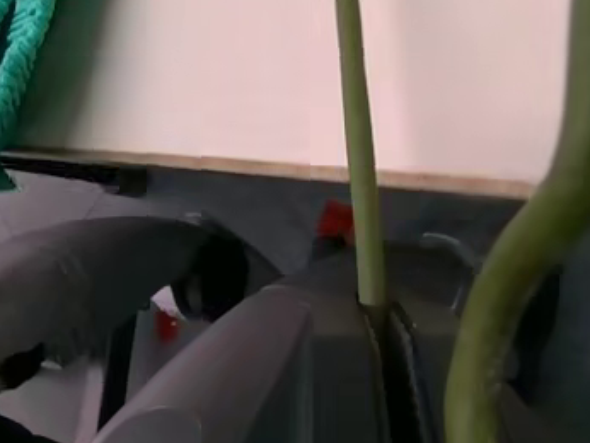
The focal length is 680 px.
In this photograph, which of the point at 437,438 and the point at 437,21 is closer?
the point at 437,438

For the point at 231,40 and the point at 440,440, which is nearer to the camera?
the point at 440,440

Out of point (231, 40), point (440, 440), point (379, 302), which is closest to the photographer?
point (440, 440)

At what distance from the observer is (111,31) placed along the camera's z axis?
166mm

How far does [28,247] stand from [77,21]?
0.351m

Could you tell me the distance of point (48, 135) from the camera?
179 millimetres

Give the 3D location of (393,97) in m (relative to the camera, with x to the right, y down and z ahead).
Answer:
(0.019, -0.024, 0.130)

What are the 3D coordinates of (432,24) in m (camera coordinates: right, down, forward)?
(0.025, -0.036, 0.124)

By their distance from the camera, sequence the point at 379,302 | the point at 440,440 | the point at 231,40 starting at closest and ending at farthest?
the point at 440,440 → the point at 379,302 → the point at 231,40

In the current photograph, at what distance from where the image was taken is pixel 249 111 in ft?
0.483

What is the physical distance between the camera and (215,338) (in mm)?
335

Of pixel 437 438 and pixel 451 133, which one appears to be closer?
pixel 437 438

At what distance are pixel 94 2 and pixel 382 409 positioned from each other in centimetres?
13.8

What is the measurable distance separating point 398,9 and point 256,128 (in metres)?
0.039

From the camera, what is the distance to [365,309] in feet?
0.297

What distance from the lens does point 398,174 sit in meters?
0.130

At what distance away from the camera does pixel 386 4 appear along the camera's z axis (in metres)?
0.130

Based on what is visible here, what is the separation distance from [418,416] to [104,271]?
1.565 feet

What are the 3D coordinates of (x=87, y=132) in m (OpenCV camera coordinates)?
(-0.052, -0.023, 0.173)

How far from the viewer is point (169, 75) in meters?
0.158

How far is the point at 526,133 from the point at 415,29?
0.093ft

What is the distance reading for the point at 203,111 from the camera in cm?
15.4

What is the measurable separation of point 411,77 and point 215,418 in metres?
0.202
